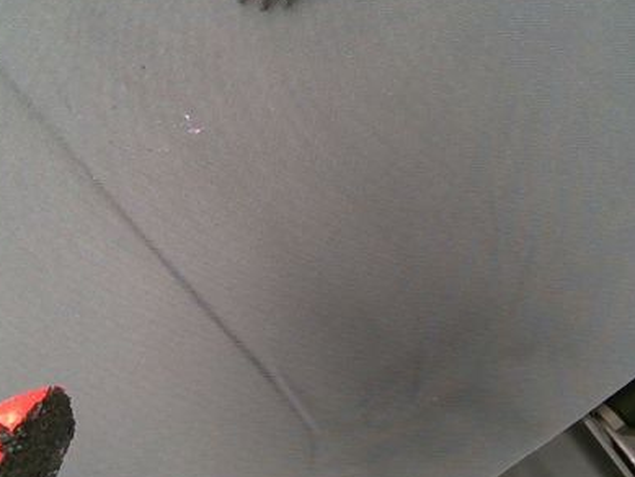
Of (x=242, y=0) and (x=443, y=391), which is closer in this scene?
(x=242, y=0)

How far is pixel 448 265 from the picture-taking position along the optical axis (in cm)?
25.2

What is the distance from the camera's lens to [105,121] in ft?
0.794

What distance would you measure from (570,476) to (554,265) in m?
0.725

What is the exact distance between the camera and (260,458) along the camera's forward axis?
26.1 cm

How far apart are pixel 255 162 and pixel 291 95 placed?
2.9 cm

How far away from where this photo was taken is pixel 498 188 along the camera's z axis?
0.813 feet

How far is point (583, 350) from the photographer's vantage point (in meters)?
0.256

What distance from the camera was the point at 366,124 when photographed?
24.4 centimetres

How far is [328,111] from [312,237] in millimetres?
48

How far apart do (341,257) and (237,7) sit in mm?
101

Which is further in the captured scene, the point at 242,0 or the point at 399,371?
the point at 399,371

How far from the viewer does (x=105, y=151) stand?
243 millimetres

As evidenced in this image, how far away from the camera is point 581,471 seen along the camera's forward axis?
84.9cm

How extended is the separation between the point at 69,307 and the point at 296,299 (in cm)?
9.0

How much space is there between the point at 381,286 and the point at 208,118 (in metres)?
0.093

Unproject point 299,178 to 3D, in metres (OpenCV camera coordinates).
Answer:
(-0.007, -0.023, 0.246)

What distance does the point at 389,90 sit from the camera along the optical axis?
242 millimetres

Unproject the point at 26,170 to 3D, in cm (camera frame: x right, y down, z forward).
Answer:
(-11.0, -2.6, 24.3)

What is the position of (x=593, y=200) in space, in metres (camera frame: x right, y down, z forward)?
(0.109, -0.015, 0.249)
